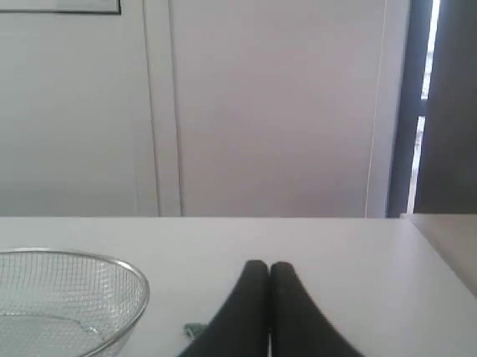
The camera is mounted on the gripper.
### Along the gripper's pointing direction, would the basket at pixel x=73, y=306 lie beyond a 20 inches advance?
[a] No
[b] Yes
a

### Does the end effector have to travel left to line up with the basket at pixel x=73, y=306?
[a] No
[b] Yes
b

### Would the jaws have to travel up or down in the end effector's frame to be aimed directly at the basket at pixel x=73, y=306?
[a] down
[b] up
a

